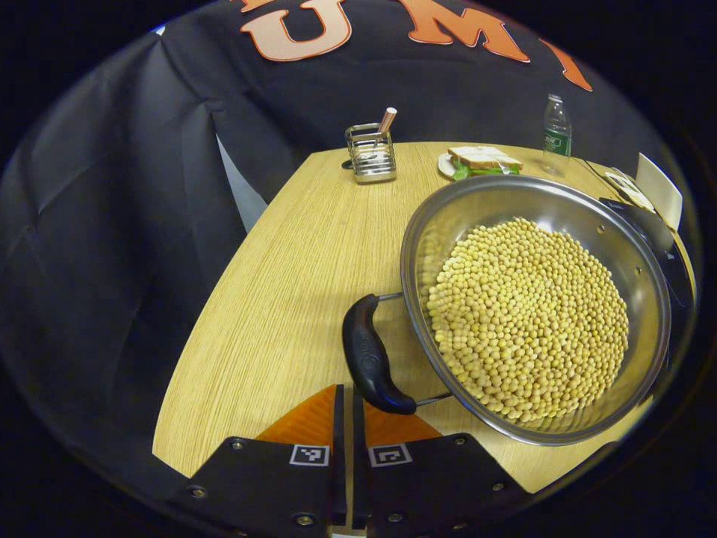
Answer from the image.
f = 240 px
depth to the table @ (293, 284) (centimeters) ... 23.0
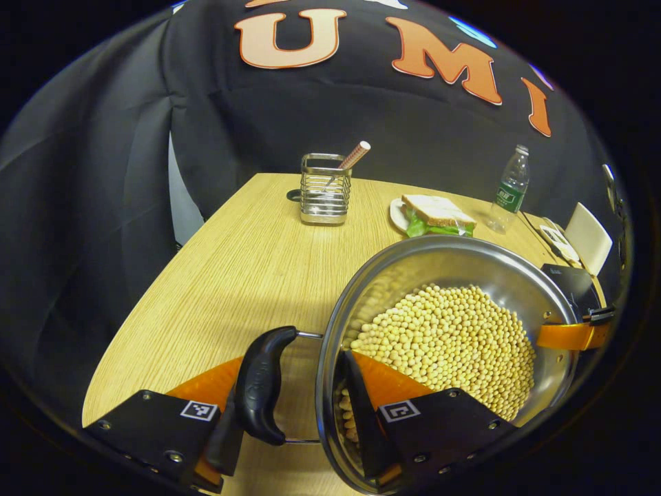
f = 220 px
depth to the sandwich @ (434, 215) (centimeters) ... 26.1
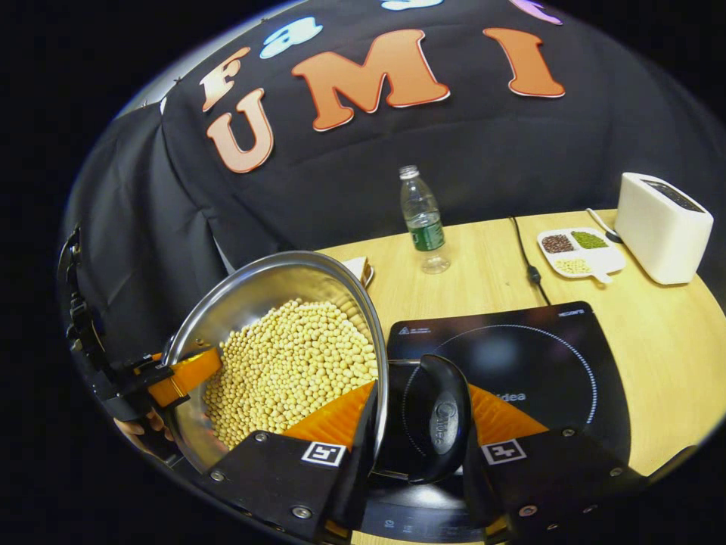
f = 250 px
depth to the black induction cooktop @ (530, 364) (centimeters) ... 18.2
